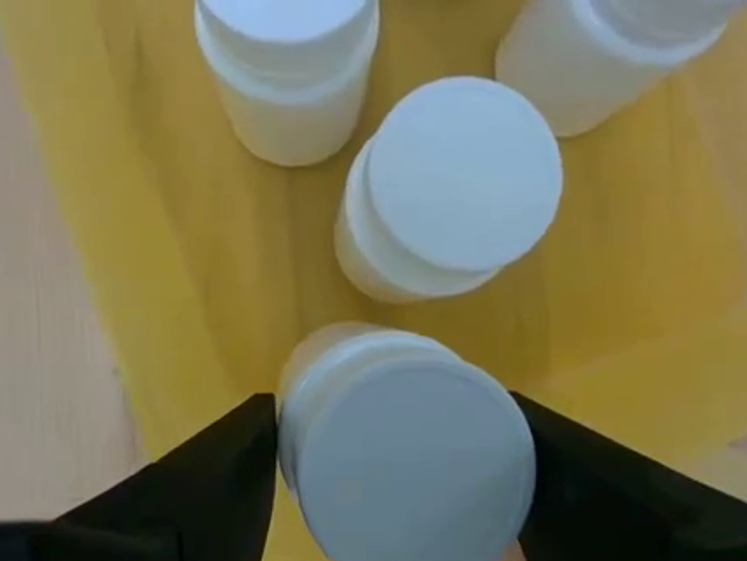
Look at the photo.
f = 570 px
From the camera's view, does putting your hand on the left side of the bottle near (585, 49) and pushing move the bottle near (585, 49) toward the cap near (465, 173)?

no

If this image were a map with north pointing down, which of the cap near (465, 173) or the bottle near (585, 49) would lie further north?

the cap

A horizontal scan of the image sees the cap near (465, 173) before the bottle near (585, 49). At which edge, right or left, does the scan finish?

right

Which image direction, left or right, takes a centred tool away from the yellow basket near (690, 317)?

left

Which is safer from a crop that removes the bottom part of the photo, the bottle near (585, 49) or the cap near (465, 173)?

the bottle

